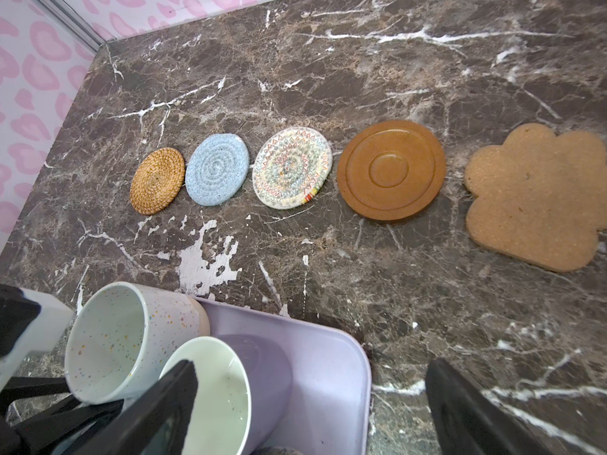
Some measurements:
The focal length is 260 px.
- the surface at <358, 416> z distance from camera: 0.220 m.
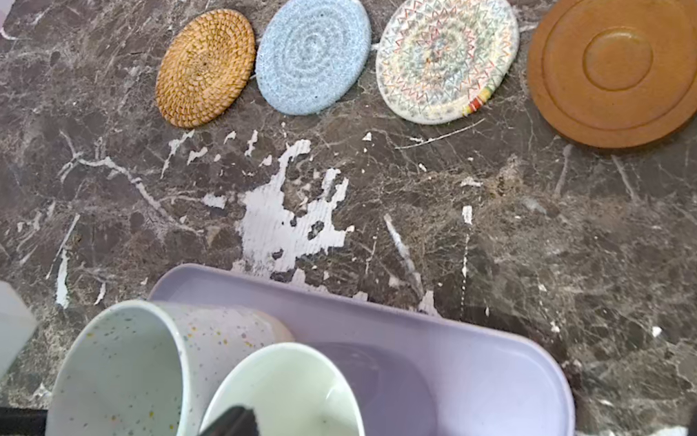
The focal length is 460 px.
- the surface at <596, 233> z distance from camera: 0.238 m.
